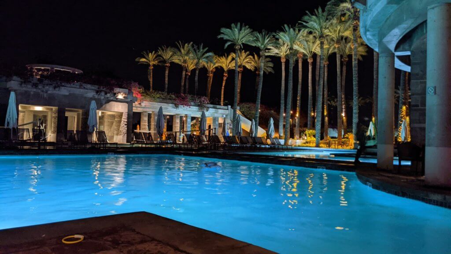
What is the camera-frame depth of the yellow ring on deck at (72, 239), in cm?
264.1
